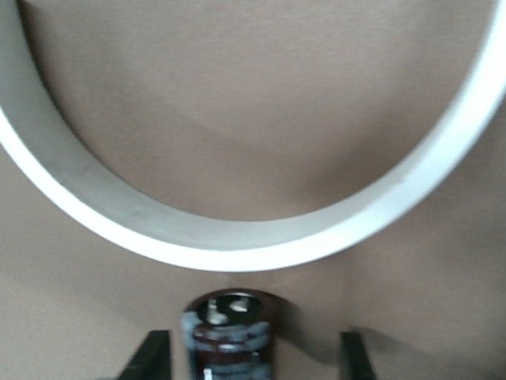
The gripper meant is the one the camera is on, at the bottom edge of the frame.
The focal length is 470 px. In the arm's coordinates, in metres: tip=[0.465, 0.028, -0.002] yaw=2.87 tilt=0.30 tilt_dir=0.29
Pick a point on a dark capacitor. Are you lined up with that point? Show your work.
Dark capacitor: pixel (234, 376)
Where the gripper would land: (253, 371)
Error right in the image ≈ 0.000 m
Error up in the image ≈ 0.010 m
Image right, in the arm's axes = (cos(yaw), sin(yaw)) = (cos(2.87), sin(2.87)) = (-0.963, 0.268)
Image up, in the arm's axes = (-sin(yaw), cos(yaw)) = (-0.268, -0.963)
Move = error right × image right + error up × image up = 0.000 × (-0.963, 0.268) + 0.010 × (-0.268, -0.963) = (-0.003, -0.010) m
Target = tip + move = (0.465, 0.028) + (-0.003, -0.010) = (0.462, 0.018) m
Length of the move = √((-0.003)² + (-0.010)²) = 0.010 m
Lined up (within 0.02 m)? 0.010 < 0.02, so yes
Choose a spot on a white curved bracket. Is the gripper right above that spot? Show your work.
White curved bracket: pixel (220, 243)
Where the gripper would land: (253, 371)
Error right in the image ≈ -0.004 m
Error up in the image ≈ 0.052 m
Image right, in the arm's axes = (cos(yaw), sin(yaw)) = (cos(2.87), sin(2.87)) = (-0.963, 0.268)
Image up, in the arm's axes = (-sin(yaw), cos(yaw)) = (-0.268, -0.963)
Move = error right × image right + error up × image up = -0.004 × (-0.963, 0.268) + 0.052 × (-0.268, -0.963) = (-0.010, -0.051) m
Target = tip + move = (0.465, 0.028) + (-0.010, -0.051) = (0.455, -0.023) m
Length of the move = √((-0.010)² + (-0.051)²) = 0.052 m
Lined up (within 0.02 m)? 0.052 ≥ 0.02, so no
